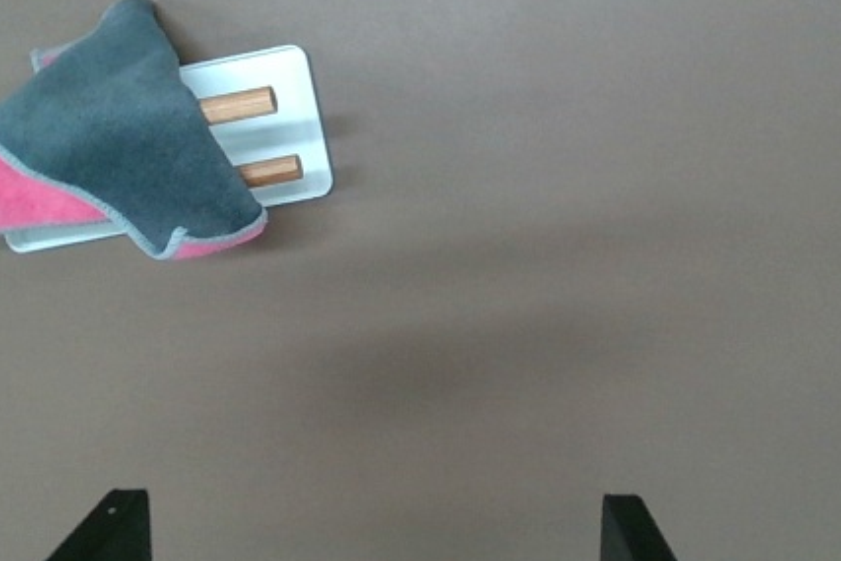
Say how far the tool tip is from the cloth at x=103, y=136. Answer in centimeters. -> 30.8
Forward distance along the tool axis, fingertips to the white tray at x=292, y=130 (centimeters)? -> 37.4
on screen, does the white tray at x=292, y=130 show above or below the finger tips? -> above
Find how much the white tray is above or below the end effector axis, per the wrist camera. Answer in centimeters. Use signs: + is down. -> -9.1
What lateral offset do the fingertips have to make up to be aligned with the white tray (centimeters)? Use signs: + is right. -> -8.4
